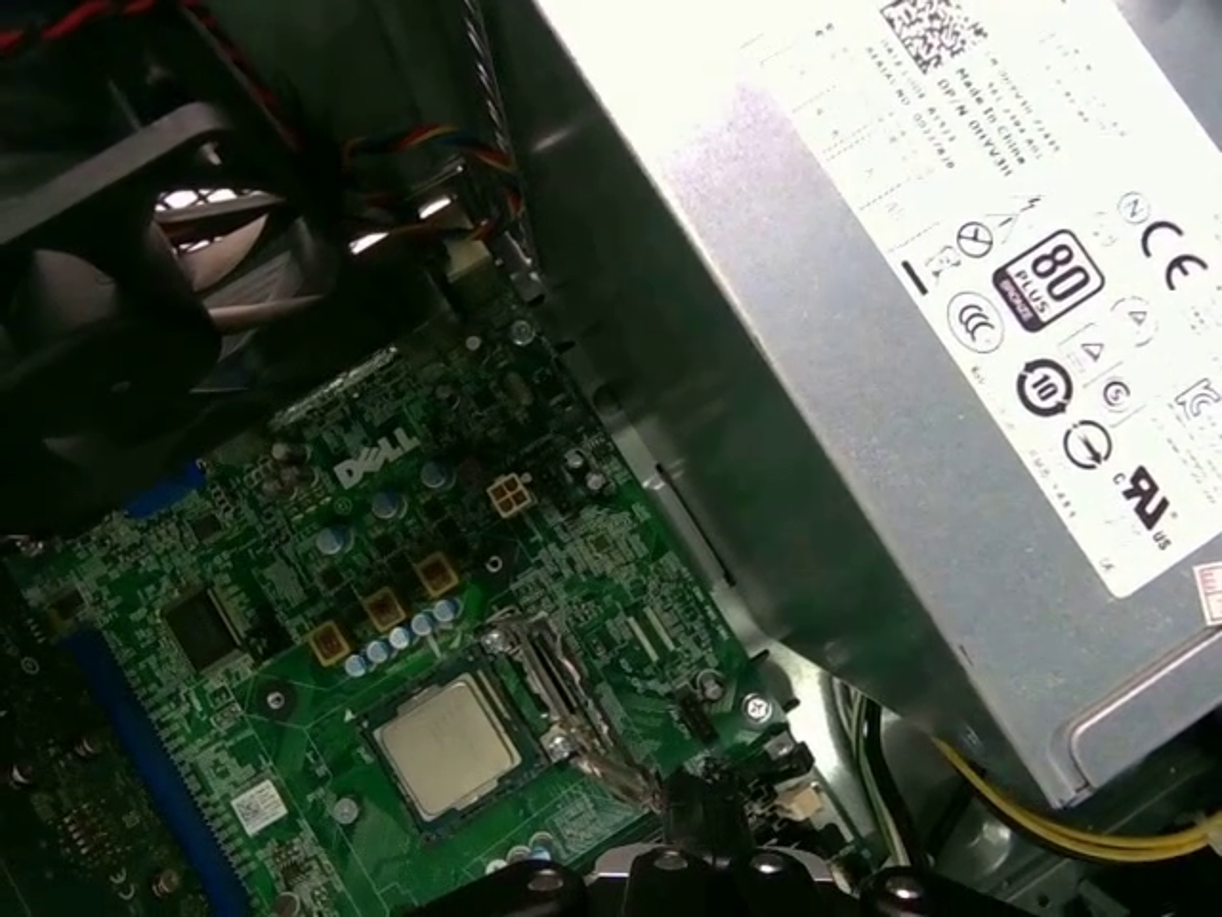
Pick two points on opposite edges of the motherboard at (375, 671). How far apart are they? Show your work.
Physical size ≈ 16.4 cm
Edge pixels: (158, 803), (652, 504)
Size in the image = sqrt((652 - 158)^2 + (803 - 504)^2) = 577 px
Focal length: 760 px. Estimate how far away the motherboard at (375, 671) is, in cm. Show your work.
Distance = focal length * physical size / size in the image = 760 * 16.4 / 577 = 21.6 cm
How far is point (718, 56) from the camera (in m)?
0.093
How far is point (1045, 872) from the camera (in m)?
0.228
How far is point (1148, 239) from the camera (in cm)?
9.2
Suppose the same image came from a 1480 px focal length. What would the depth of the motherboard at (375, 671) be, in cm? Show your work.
Distance = focal length * physical size / size in the image = 1480 * 16.4 / 577 = 42.1 cm
